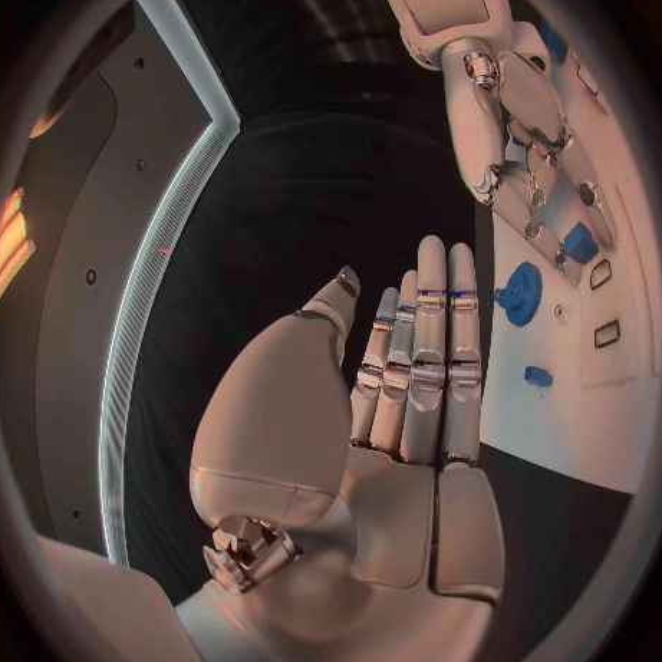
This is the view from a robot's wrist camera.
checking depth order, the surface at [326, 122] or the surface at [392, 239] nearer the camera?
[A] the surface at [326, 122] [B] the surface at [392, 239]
B

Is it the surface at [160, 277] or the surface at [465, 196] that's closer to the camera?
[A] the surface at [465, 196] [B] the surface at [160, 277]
A

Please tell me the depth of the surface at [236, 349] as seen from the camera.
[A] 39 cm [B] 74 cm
B

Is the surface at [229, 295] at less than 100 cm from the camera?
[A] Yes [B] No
A

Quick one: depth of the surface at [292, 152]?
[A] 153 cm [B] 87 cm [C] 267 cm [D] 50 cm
B

